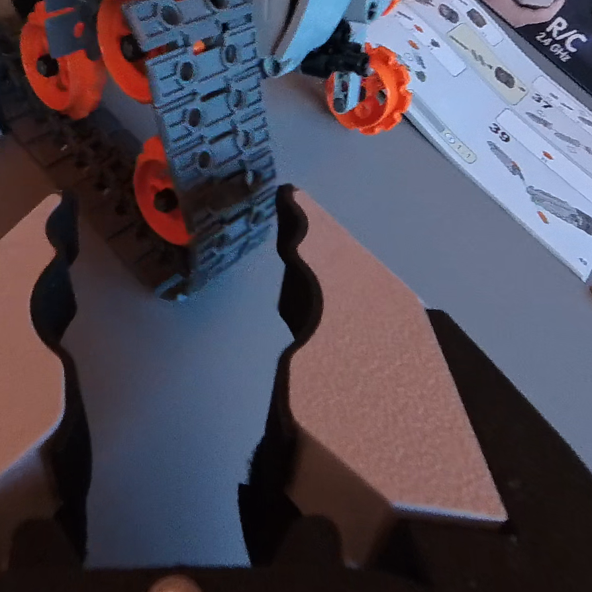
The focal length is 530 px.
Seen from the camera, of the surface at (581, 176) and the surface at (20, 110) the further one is the surface at (581, 176).
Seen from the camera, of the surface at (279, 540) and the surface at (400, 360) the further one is the surface at (279, 540).
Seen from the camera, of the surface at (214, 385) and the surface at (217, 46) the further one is the surface at (214, 385).
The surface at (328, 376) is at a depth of 8.4 centimetres.
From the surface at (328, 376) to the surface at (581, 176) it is 27.7 centimetres.
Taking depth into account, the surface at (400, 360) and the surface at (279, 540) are 9.8 centimetres apart.
